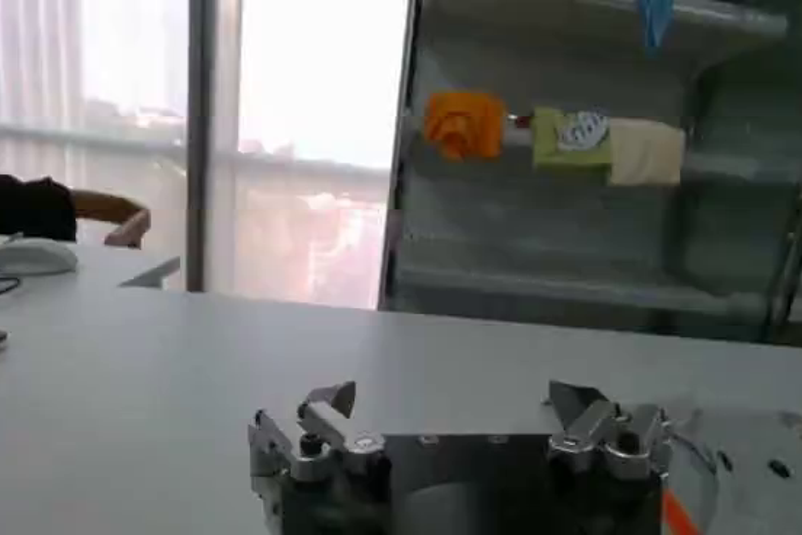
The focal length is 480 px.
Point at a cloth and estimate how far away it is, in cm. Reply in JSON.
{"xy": [464, 114], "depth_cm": 110.5}
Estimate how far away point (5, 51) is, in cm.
159.7
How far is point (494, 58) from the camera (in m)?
1.469
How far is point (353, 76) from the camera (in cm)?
162.5
